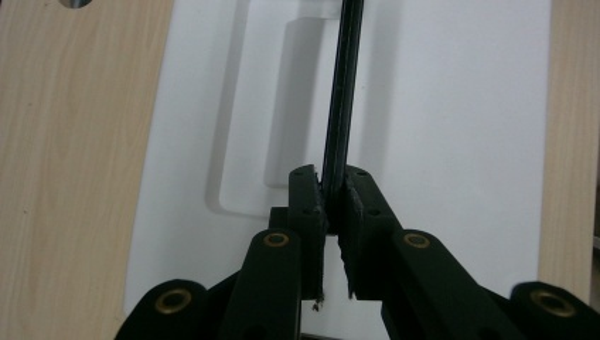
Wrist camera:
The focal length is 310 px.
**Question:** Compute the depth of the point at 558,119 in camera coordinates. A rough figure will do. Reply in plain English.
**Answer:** The point at 558,119 is at a depth of 26 cm.

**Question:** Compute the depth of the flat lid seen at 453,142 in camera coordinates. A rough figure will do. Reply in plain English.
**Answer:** The flat lid seen at 453,142 is at a depth of 27 cm.

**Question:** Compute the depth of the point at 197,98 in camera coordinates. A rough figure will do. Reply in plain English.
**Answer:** The point at 197,98 is at a depth of 30 cm.

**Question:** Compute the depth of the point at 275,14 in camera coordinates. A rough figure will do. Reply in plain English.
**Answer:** The point at 275,14 is at a depth of 30 cm.

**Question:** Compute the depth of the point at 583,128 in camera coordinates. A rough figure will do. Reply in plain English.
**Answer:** The point at 583,128 is at a depth of 26 cm.

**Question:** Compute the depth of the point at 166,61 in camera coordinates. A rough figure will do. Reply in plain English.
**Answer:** The point at 166,61 is at a depth of 30 cm.

